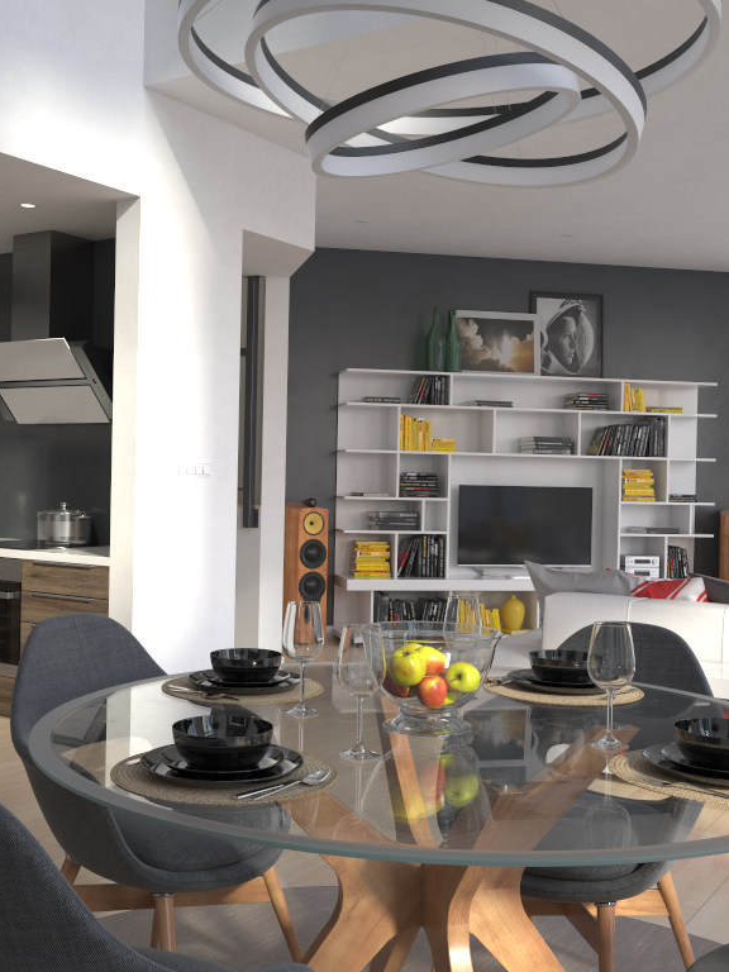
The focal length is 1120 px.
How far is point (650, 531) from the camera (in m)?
8.938
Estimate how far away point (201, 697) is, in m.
2.497
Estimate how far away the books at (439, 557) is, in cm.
861.8
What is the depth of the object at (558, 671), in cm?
257.1
